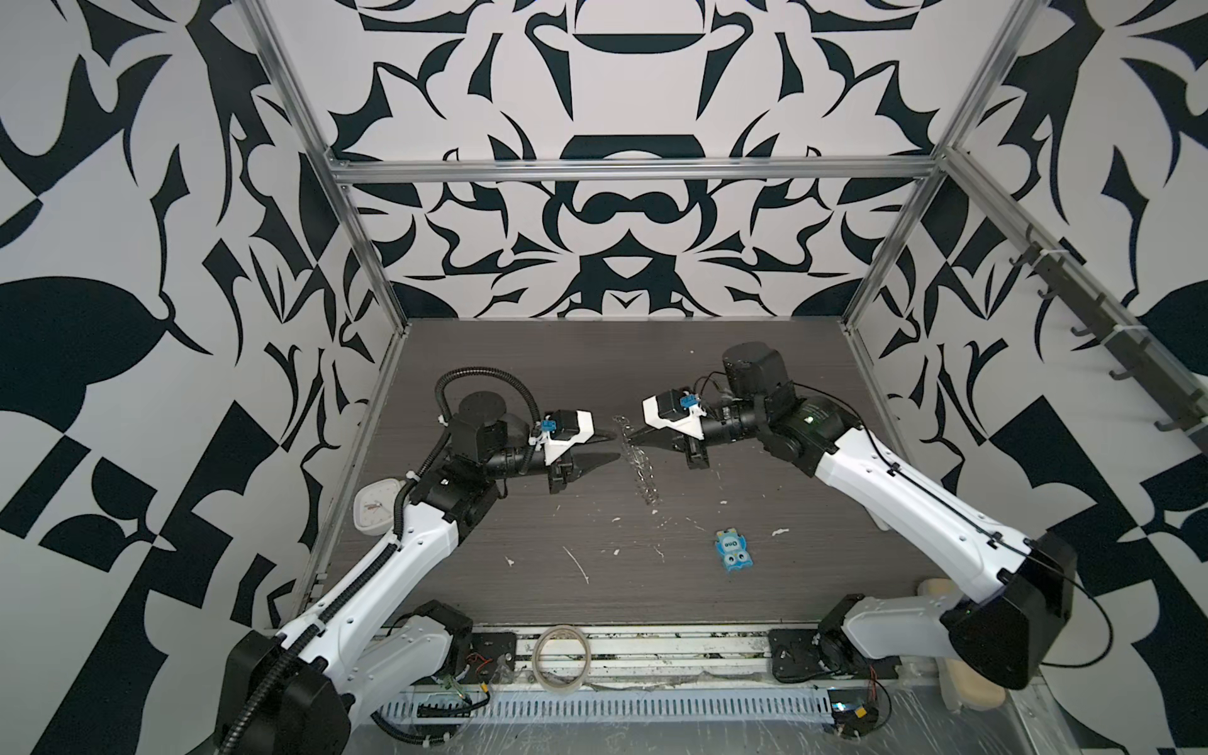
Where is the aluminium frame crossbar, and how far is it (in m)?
(338, 169), 0.928 m
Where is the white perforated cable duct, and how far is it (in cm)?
(504, 705), 71.7 cm
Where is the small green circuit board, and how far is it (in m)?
(857, 708), 0.719 m
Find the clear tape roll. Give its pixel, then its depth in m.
(557, 689), 0.714 m
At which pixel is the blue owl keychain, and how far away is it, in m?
(732, 547), 0.850 m
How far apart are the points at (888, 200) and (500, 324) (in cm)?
93.0
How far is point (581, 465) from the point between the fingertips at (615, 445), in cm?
7.3
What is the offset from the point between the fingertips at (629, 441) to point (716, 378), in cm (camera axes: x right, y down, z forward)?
11.0, -8.9, -5.2
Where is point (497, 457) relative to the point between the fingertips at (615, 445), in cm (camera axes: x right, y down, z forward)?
-15.4, 0.5, -6.4
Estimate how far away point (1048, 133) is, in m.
0.73
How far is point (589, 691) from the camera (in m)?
0.73
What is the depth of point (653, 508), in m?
0.91
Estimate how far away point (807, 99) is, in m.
0.86
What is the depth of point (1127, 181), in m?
0.62
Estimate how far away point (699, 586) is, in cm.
82.7
